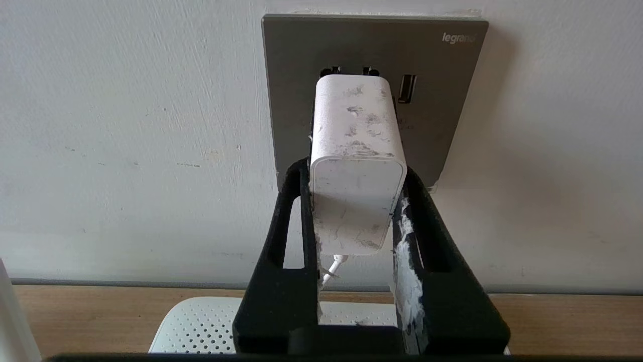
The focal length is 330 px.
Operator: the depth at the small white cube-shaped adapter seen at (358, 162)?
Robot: It's roughly 10 cm from the lens.
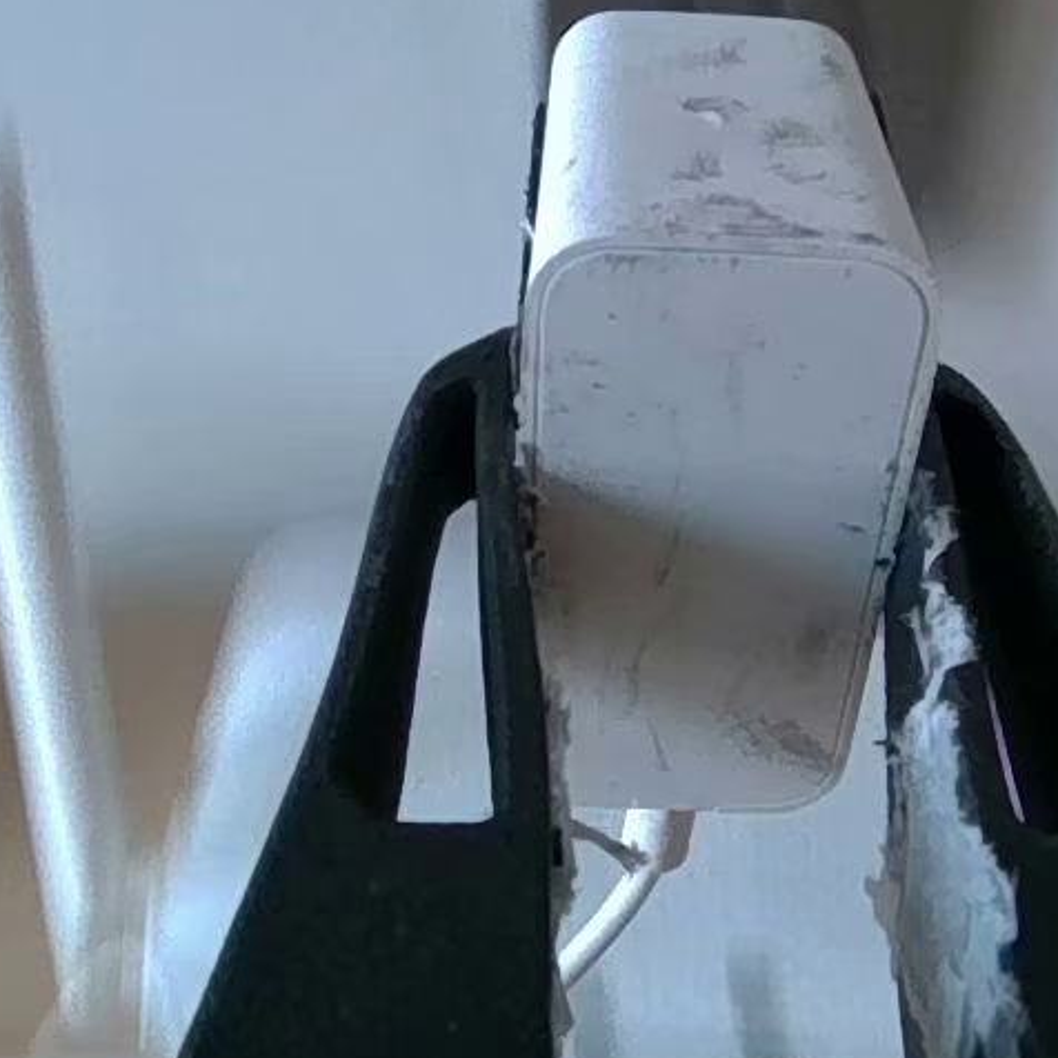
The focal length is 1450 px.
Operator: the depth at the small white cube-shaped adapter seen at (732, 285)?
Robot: It's roughly 11 cm from the lens.
